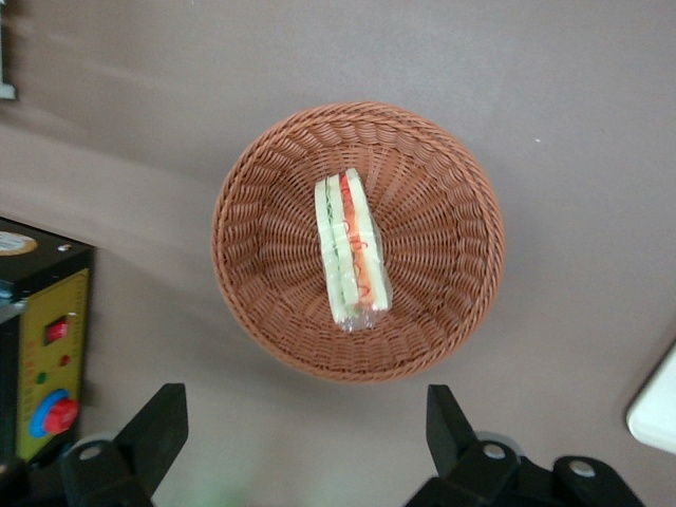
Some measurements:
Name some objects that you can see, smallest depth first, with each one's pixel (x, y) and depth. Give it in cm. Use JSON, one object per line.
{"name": "wrapped sandwich", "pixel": [358, 288], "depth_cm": 34.8}
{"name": "black and yellow control box", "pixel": [45, 277], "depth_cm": 42.3}
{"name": "brown wicker basket", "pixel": [437, 213], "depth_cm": 42.6}

